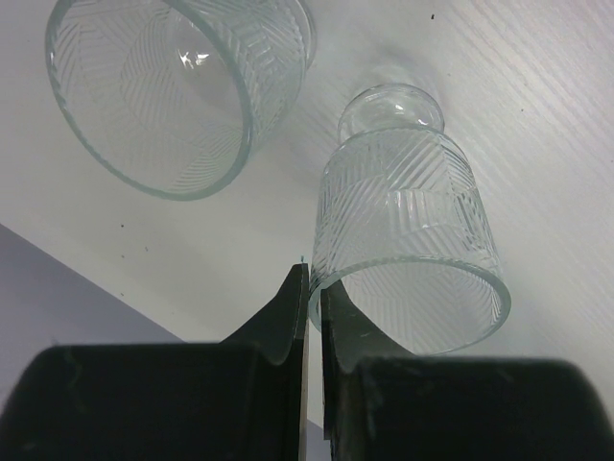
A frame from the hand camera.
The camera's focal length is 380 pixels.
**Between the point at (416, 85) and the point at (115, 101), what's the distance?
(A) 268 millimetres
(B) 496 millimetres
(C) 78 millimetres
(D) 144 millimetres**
D

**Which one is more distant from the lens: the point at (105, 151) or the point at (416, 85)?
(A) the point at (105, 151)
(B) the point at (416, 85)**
B

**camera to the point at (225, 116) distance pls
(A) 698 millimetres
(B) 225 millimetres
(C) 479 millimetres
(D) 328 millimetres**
B

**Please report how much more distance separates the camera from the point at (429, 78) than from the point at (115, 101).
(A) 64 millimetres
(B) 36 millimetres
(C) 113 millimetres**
A

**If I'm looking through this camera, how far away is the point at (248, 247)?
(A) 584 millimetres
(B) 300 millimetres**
B

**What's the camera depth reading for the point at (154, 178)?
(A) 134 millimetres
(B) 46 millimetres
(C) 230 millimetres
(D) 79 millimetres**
A

